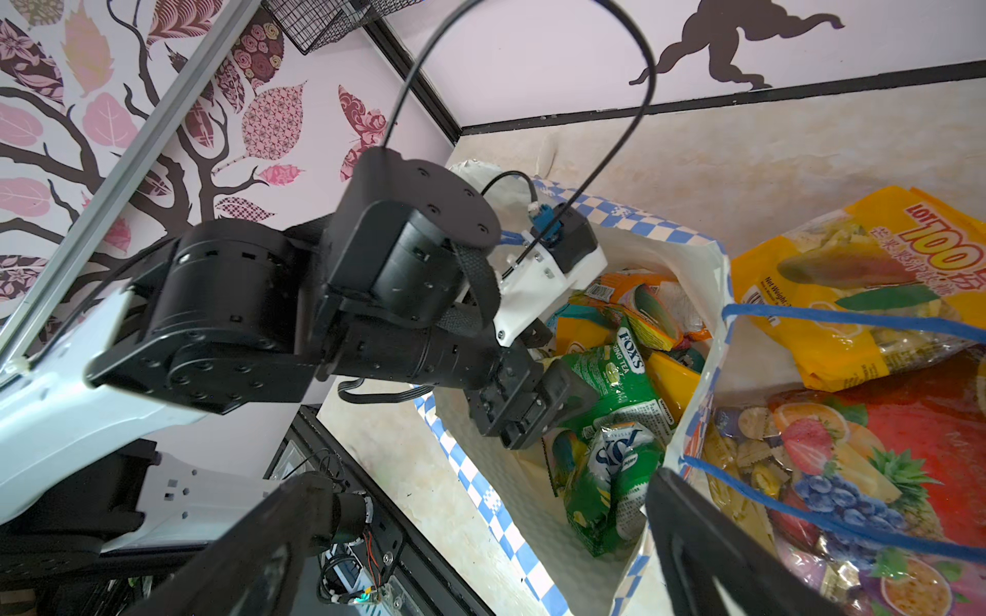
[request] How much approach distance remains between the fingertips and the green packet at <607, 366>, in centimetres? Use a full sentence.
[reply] The fingertips would draw level with the green packet at <607, 366> after a forward move of 20.8 centimetres.
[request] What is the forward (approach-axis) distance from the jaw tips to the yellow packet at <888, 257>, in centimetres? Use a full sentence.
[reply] Looking down the gripper's axis, the fingertips are behind the yellow packet at <888, 257> by 20.5 centimetres.
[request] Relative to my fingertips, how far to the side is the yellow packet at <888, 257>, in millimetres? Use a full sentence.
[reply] Seen from the wrist camera, the yellow packet at <888, 257> is offset from the fingertips by 347 millimetres to the right.
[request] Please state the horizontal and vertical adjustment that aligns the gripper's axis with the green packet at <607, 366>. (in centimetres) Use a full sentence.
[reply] The alignment correction needed for the green packet at <607, 366> in the end effector's frame is 13.0 centimetres to the right and 12.6 centimetres down.
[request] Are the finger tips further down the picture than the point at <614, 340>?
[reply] Yes.
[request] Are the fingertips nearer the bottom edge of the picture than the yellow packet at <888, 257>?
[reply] Yes.
